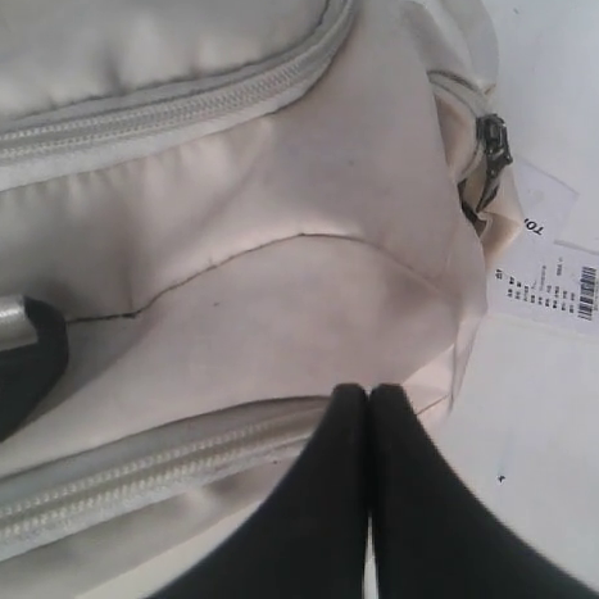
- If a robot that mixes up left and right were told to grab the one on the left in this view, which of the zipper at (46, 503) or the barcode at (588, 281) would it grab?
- the barcode
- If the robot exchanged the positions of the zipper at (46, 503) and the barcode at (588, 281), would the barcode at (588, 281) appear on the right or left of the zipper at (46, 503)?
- left
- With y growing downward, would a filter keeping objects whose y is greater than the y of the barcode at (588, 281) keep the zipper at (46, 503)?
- yes
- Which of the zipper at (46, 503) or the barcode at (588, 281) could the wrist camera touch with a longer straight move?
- the barcode
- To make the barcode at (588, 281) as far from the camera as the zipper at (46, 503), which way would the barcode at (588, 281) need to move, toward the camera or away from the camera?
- toward the camera
